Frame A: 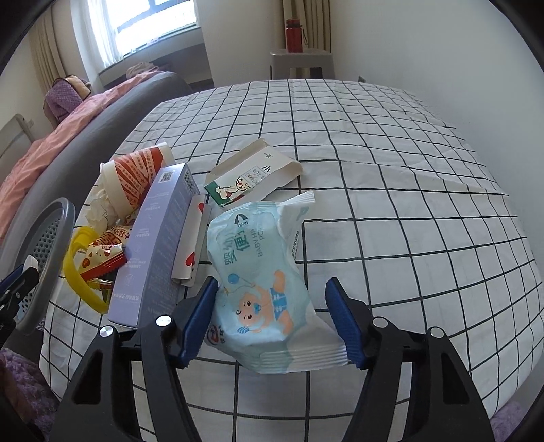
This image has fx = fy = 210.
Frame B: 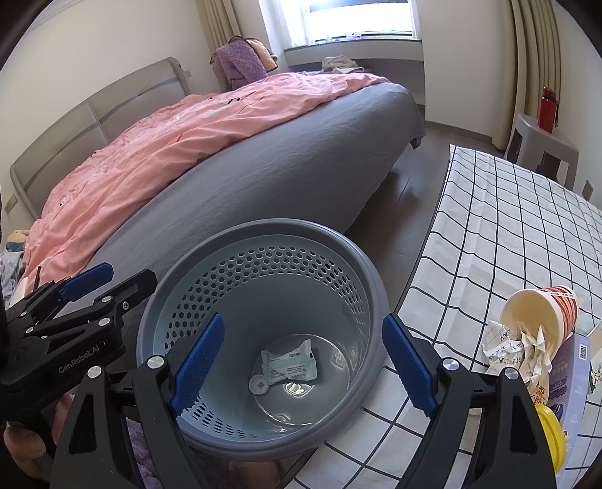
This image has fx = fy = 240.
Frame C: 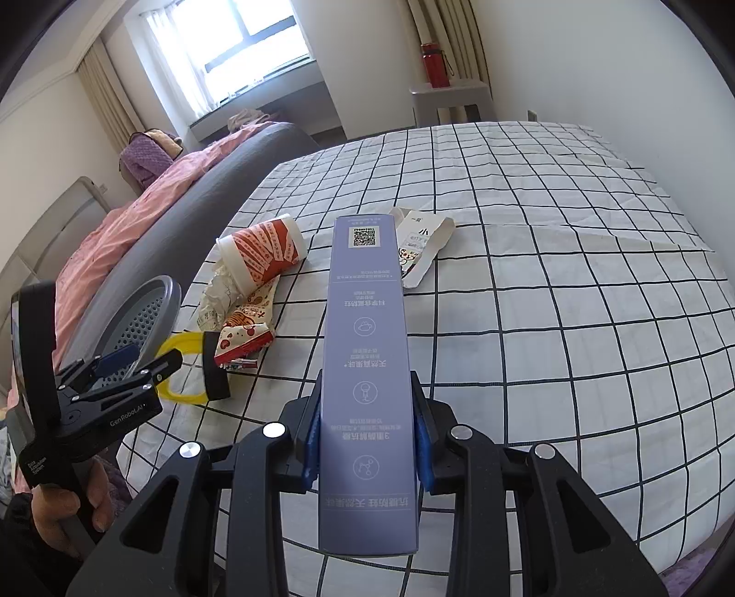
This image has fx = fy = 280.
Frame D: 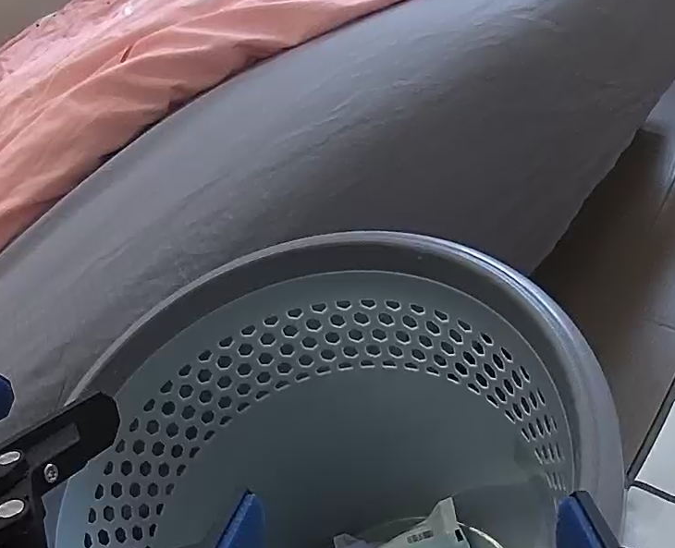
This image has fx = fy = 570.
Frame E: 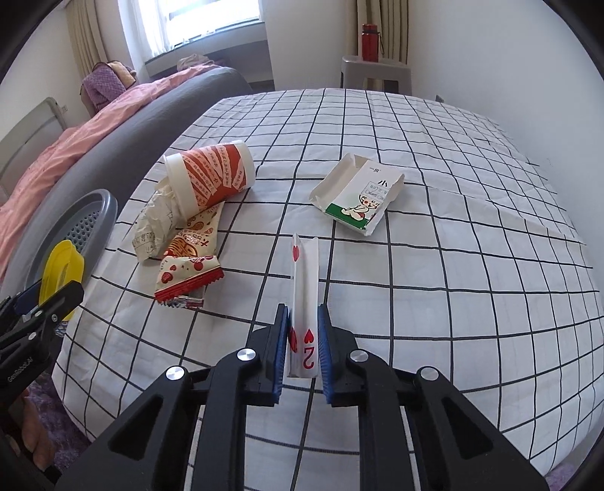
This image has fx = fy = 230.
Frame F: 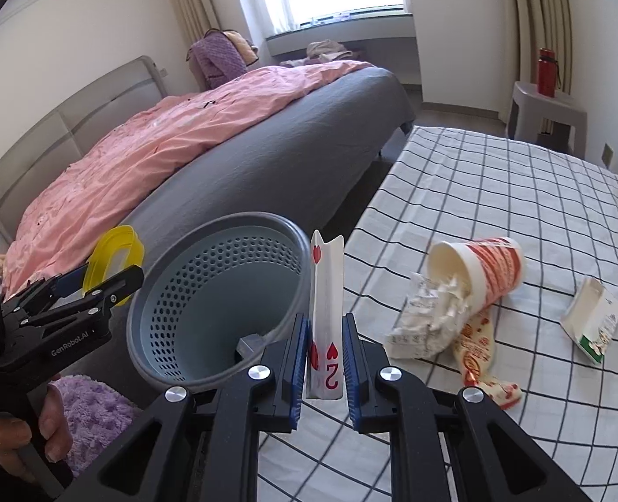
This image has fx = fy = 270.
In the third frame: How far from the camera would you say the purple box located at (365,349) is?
4 inches
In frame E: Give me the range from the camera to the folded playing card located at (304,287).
5 inches
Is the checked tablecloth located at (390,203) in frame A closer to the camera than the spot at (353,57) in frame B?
Yes
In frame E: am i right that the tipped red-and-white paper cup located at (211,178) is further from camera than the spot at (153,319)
Yes
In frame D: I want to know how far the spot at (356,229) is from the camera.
16 inches
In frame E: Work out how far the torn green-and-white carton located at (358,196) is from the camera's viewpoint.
7 inches
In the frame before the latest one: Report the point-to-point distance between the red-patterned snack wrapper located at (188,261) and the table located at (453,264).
8 inches
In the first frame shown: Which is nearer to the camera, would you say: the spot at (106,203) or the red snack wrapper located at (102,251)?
The red snack wrapper located at (102,251)
